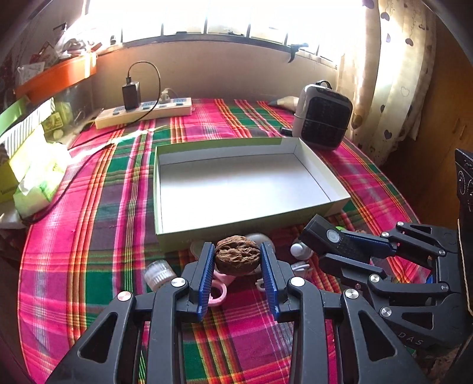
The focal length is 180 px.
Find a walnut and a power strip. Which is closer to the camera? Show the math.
Walnut: at (237, 255), depth ≈ 10.5 cm
Power strip: at (178, 107), depth ≈ 36.9 cm
Comparison: 10.5 < 36.9
Closer: walnut
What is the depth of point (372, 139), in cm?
72.0
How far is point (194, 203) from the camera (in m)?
0.216
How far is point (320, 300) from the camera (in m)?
0.063
